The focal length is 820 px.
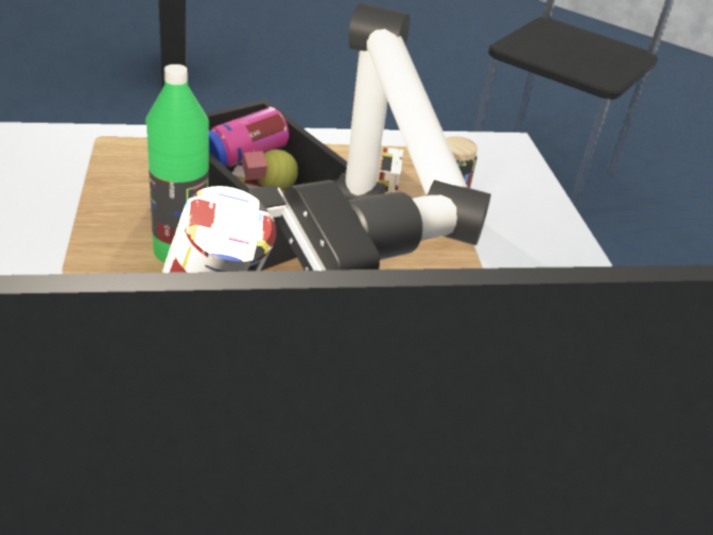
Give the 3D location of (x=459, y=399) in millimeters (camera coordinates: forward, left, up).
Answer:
(685, -87, -111)

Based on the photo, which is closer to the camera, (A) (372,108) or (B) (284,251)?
(A) (372,108)

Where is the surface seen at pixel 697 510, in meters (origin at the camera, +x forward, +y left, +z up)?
(0.856, -0.358, -0.254)

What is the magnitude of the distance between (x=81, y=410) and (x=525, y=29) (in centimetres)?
240.4

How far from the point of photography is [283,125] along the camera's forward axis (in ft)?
4.58

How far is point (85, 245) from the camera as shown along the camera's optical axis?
4.278 feet

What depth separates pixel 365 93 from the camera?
1.04 meters

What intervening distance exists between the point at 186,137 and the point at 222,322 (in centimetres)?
62.3

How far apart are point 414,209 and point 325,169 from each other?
0.63 meters

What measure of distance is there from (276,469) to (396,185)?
0.89 m

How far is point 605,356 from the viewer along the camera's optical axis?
0.68 metres

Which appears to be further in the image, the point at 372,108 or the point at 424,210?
the point at 372,108

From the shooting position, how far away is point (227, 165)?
1376 millimetres

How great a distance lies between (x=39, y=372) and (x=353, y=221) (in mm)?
301

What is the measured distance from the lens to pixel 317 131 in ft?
5.53

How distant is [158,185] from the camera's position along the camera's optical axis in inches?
47.45

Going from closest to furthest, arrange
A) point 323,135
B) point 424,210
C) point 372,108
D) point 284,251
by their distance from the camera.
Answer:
point 424,210
point 372,108
point 284,251
point 323,135

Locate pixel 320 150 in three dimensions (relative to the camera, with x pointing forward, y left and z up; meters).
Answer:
(1.391, 0.060, 0.199)

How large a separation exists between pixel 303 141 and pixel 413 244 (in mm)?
676

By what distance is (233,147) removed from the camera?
135.4 centimetres

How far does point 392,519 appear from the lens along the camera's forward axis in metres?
0.78

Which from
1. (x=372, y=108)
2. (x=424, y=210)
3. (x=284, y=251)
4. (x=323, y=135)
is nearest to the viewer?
(x=424, y=210)
